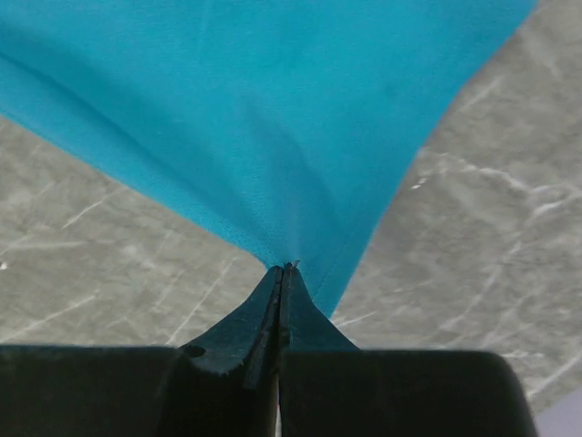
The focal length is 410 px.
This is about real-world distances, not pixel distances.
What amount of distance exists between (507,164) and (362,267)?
0.367ft

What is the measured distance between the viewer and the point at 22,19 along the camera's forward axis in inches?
7.68

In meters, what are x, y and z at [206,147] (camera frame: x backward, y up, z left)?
(-0.228, 0.039, 0.047)

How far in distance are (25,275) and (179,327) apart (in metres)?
0.102

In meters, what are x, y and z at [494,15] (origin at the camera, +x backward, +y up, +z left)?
(-0.212, 0.107, -0.107)

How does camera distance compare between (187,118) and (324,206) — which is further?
(324,206)

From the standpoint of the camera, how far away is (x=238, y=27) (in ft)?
0.670

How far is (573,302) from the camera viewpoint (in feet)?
0.997

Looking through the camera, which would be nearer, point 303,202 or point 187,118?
point 187,118

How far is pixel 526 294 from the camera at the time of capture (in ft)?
0.973

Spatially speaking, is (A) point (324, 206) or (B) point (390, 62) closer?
(B) point (390, 62)

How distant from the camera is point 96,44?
0.663 feet

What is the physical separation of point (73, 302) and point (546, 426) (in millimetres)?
408

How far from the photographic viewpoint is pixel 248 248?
25.8 centimetres

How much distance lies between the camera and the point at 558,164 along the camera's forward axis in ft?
0.830

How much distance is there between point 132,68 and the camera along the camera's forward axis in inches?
8.20

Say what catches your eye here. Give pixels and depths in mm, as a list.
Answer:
- cloth [259,104]: 222 mm

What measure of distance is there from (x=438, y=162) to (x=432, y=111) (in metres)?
0.032
